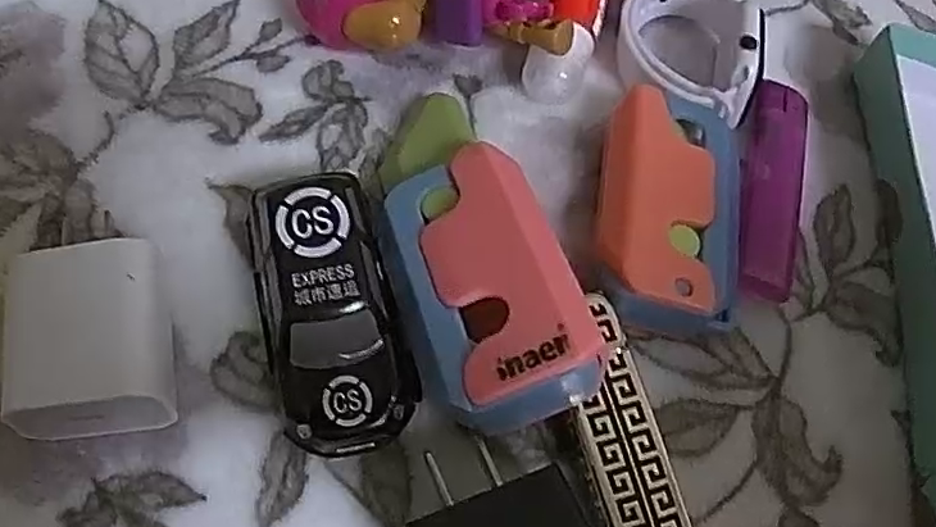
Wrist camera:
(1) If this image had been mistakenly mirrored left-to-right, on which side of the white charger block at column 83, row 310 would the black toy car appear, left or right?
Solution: left
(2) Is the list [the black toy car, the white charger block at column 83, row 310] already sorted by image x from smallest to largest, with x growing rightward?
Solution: no
